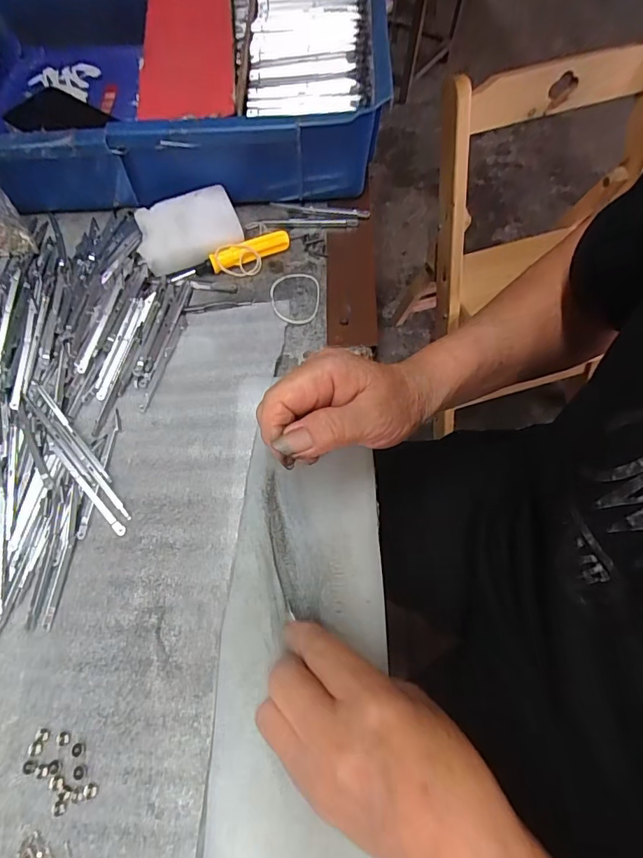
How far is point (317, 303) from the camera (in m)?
0.36
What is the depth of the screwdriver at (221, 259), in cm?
38.5
